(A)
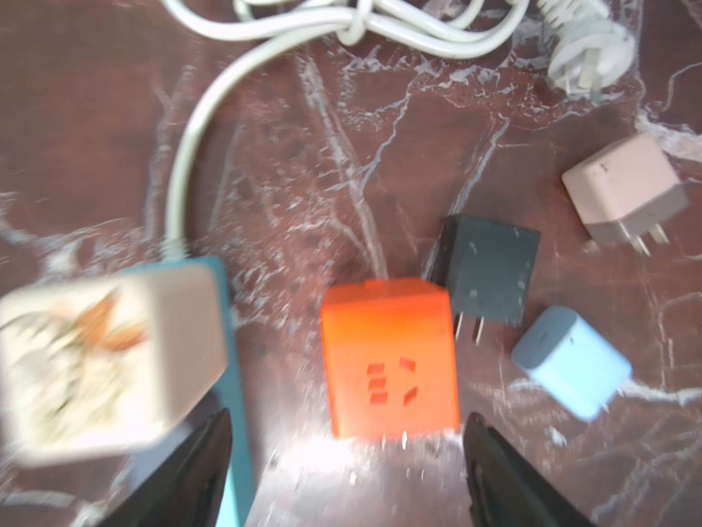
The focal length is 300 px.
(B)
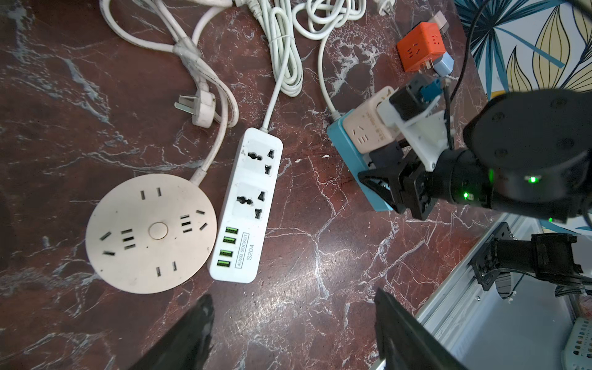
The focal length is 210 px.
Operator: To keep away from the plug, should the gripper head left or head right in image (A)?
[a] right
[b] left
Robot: [b] left
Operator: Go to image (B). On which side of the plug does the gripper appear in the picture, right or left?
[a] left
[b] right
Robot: [b] right
